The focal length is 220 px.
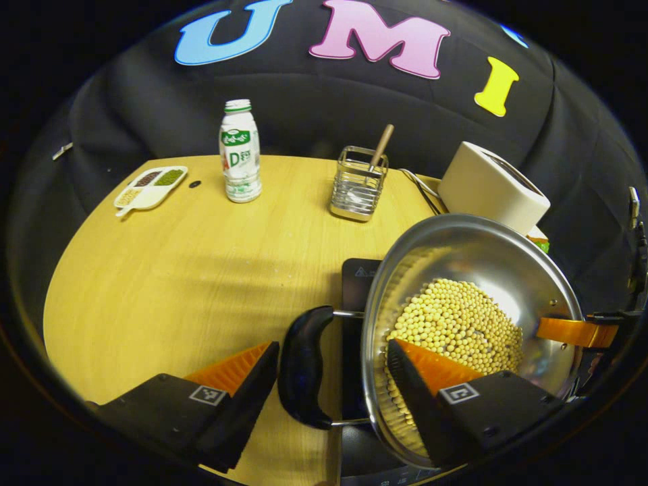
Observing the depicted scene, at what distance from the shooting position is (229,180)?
325 mm

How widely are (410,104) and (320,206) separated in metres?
0.409

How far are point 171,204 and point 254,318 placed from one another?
1.045ft

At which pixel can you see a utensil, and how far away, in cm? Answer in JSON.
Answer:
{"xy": [383, 146], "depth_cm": 33.1}

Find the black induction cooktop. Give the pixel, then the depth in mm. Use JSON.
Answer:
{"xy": [356, 277], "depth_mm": 212}

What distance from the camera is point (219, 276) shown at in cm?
25.3

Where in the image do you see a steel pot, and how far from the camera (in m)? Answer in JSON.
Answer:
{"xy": [474, 256], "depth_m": 0.202}

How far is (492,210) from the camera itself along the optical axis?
274 millimetres

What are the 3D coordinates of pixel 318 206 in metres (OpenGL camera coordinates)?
(-0.011, 0.075, -0.383)

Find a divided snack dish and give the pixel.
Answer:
(150, 189)

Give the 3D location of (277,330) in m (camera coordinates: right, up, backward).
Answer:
(-0.051, -0.106, -0.211)

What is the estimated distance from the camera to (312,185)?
0.432m

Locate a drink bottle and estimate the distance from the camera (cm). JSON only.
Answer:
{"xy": [240, 162], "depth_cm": 30.0}

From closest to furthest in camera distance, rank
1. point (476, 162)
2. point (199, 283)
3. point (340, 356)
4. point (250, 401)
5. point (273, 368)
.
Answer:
point (250, 401), point (273, 368), point (340, 356), point (199, 283), point (476, 162)

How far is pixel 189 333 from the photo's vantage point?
0.630ft

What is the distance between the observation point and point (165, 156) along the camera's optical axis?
1.554 feet

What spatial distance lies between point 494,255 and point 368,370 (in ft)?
0.696

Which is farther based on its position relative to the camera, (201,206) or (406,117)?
(406,117)

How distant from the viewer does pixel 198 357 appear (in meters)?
0.174

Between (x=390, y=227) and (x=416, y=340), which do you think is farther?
(x=390, y=227)

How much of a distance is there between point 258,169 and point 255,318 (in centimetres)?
27.2

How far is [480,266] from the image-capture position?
0.668ft
